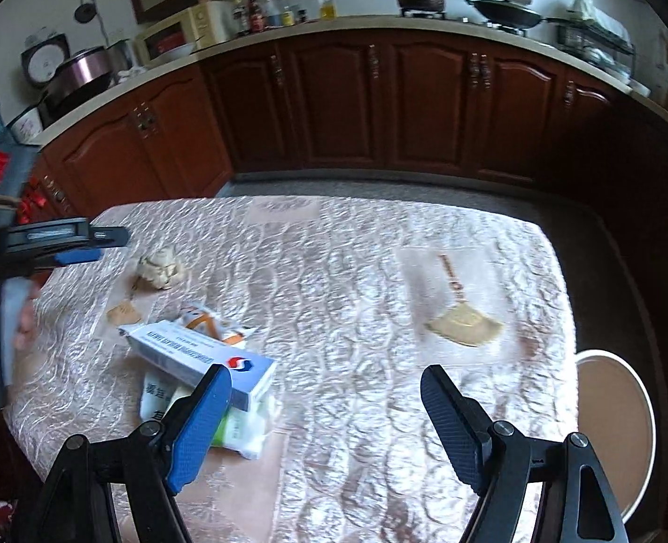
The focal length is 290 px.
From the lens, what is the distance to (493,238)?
0.985ft

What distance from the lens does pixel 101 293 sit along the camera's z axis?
1.030ft

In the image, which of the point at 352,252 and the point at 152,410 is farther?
the point at 352,252

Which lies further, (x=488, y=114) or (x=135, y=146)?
(x=488, y=114)

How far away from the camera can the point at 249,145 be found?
1320 mm

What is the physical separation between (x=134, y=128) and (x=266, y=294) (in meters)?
0.955

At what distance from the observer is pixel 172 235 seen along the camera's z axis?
37.0 centimetres

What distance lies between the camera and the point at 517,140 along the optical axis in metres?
1.011

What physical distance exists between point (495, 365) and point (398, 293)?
111mm

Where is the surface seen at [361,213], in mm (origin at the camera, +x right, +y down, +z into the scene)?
(34, -71, 354)

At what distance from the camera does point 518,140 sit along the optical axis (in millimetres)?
1011

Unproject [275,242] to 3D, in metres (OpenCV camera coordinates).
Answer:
(-0.068, -0.034, 0.332)

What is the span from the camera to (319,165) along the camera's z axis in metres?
1.356

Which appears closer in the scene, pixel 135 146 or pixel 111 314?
pixel 111 314

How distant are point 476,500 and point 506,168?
1.399 meters

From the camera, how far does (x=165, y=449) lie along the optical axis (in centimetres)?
5.9

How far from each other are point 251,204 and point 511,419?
0.397 meters

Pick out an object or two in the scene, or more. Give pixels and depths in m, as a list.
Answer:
- table [350, 305]: 0.263 m
